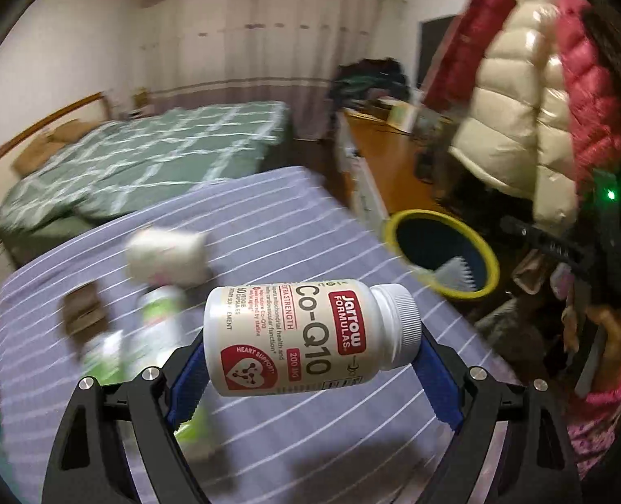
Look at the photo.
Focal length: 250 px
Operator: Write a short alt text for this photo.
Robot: A gripper holds a white bottle sideways above a striped table in a bedroom.
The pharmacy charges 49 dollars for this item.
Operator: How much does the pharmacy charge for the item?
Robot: The pharmacy charges 49 dollars for it.
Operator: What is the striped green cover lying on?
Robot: The striped green cover is lying on the bed.
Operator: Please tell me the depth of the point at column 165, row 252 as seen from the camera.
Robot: 23.1 cm
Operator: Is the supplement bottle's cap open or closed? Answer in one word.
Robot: Closed
